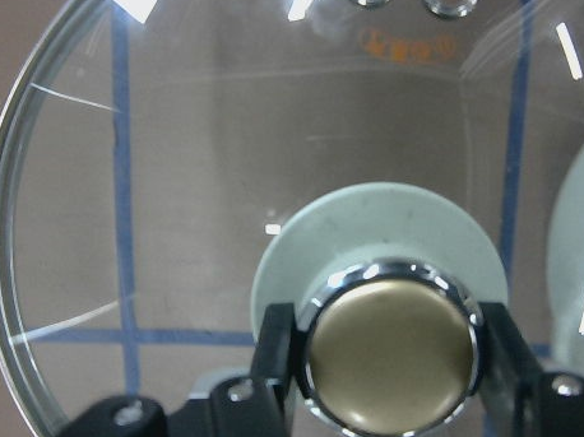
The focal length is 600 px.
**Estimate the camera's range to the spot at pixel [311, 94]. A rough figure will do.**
The range from the camera to the spot at pixel [311, 94] is 13 inches.

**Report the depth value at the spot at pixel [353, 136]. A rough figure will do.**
The depth of the spot at pixel [353, 136] is 14 inches.

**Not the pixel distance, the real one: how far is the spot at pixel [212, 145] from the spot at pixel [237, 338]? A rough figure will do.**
The segment joining the spot at pixel [212, 145] and the spot at pixel [237, 338] has a length of 5 inches.

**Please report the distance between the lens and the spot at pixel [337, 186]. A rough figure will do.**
The spot at pixel [337, 186] appears at a camera distance of 14 inches.

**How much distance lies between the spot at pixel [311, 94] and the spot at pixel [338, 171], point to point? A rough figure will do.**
The segment joining the spot at pixel [311, 94] and the spot at pixel [338, 171] has a length of 2 inches.

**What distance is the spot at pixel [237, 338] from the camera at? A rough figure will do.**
Along the camera's viewing axis, the spot at pixel [237, 338] is 15 inches out.

